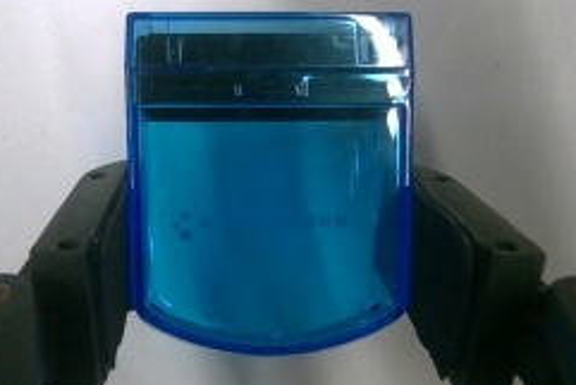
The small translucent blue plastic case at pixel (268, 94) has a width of forty-eight millimetres.
